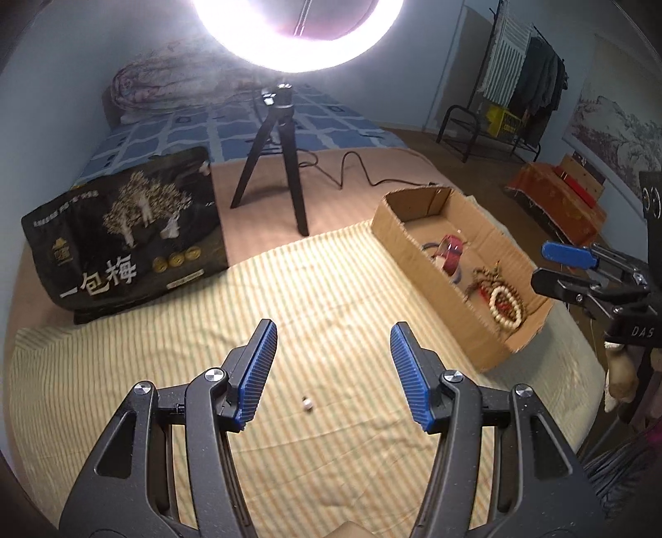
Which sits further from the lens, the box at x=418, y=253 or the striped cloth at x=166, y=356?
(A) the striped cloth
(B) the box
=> B
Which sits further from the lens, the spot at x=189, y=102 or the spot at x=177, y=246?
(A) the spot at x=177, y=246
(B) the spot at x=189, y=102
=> B
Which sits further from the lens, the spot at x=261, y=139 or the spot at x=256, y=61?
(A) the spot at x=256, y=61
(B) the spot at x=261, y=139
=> B
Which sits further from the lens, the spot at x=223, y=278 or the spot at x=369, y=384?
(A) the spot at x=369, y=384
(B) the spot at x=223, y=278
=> B
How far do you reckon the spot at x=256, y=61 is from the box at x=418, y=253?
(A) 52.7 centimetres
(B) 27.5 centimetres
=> B
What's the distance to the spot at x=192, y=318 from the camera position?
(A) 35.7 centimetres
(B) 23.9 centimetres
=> B
